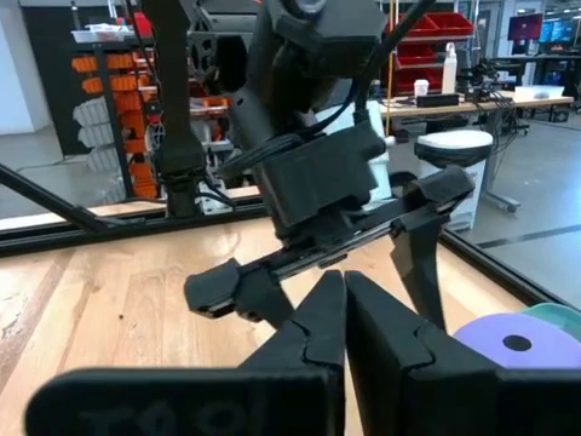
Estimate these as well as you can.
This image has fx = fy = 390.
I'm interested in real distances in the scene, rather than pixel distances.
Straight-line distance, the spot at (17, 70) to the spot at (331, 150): 5353 millimetres.
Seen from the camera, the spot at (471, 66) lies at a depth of 2985 millimetres.
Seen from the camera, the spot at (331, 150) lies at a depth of 198 millimetres.
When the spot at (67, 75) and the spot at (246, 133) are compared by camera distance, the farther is the spot at (67, 75).
